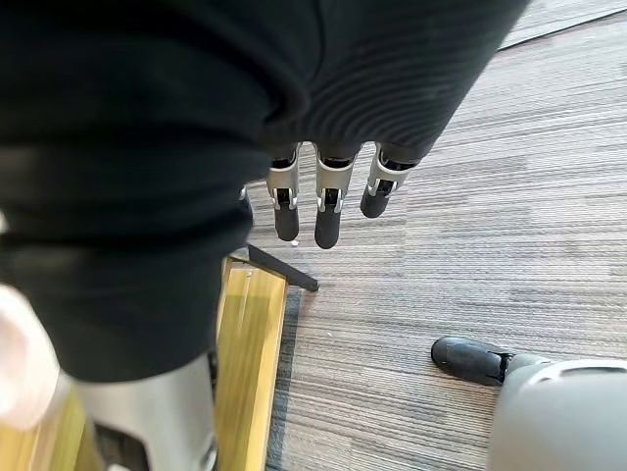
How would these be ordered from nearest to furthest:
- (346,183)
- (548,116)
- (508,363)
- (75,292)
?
(75,292) → (346,183) → (508,363) → (548,116)

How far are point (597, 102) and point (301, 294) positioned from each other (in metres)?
0.672

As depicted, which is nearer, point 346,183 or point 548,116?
point 346,183

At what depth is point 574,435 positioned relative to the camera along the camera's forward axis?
154 mm

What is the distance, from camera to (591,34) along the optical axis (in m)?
0.556

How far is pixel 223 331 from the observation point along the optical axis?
57.3 centimetres

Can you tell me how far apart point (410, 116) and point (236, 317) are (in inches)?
21.91

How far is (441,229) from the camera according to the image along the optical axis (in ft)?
1.898

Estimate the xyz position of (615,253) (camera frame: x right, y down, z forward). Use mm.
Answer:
(487, 11, 454)

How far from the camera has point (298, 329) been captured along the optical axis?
2.147 feet

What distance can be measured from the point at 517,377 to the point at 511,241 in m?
0.340

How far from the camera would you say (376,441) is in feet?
1.733

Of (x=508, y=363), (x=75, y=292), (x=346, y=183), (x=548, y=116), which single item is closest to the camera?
(x=75, y=292)

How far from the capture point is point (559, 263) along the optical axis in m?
0.484

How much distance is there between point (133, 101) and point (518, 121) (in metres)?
0.729

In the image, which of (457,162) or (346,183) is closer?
(346,183)

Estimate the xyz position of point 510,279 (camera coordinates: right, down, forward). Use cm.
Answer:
(35.4, 5.6, 50.7)

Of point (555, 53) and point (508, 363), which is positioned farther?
point (555, 53)

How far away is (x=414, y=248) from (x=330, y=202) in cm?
48.6

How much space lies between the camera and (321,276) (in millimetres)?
664

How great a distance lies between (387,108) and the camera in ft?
0.215

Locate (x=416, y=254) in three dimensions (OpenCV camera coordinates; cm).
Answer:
(22.1, 1.6, 58.6)

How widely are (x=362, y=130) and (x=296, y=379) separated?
2.077 ft
